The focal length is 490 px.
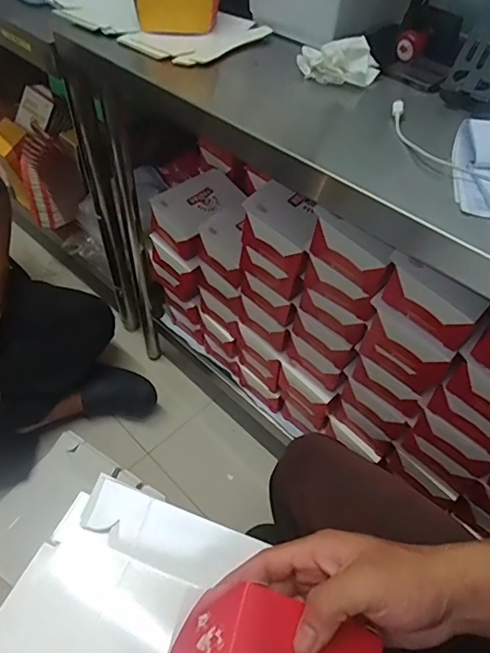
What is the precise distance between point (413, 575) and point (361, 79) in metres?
0.549

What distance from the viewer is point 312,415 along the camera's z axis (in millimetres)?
926

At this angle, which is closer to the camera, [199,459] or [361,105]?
[361,105]

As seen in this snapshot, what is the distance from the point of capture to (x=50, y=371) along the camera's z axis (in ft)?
3.672

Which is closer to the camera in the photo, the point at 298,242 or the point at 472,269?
the point at 472,269

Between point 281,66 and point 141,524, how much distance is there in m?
0.585

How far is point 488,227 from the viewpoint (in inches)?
16.92

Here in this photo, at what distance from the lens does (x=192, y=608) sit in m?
0.343

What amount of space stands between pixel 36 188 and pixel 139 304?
1.451 ft

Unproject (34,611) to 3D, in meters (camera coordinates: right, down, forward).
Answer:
(-0.198, 0.268, 0.474)

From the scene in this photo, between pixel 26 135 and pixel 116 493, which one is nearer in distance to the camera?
pixel 116 493

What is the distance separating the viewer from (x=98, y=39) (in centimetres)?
68.2

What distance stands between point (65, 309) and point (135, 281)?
16.7cm

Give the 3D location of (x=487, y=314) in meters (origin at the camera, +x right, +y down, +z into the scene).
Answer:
(0.260, -0.013, 0.521)

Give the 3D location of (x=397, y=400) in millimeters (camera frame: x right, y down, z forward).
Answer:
(229, 110, 735)

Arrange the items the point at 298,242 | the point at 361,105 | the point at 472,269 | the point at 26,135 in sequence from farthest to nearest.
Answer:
the point at 26,135, the point at 298,242, the point at 361,105, the point at 472,269

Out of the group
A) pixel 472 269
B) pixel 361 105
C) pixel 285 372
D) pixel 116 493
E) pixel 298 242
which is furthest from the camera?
pixel 285 372

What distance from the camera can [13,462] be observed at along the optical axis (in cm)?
109.4

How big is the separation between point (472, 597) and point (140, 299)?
972mm

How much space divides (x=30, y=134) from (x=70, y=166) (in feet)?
0.396

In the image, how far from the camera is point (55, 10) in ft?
2.350

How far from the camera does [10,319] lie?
107.5 cm

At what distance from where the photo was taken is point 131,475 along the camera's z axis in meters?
1.105
